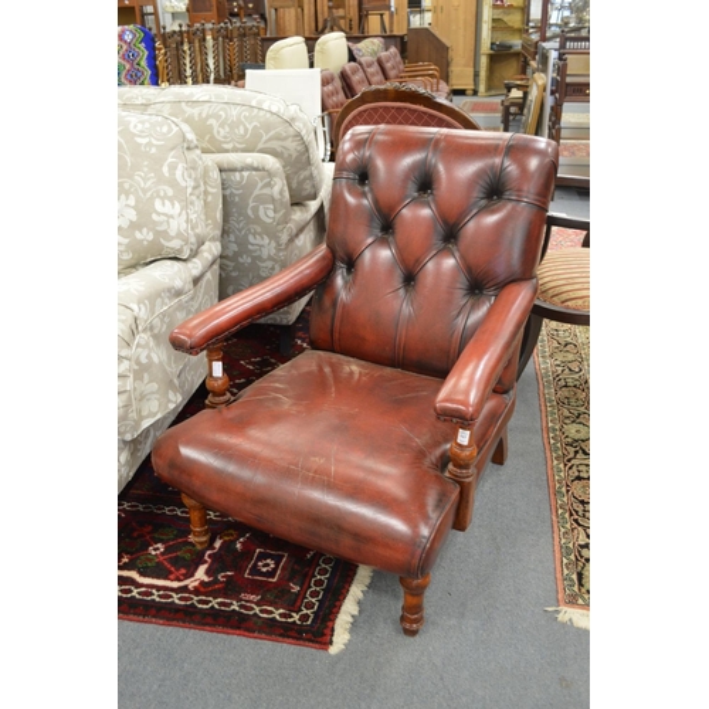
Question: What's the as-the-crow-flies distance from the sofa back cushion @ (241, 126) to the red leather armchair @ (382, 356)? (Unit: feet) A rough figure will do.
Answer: 3

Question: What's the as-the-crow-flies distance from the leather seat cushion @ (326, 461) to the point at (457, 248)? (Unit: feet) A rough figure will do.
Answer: 2

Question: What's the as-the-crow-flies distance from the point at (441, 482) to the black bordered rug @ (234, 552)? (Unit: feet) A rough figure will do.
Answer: 2

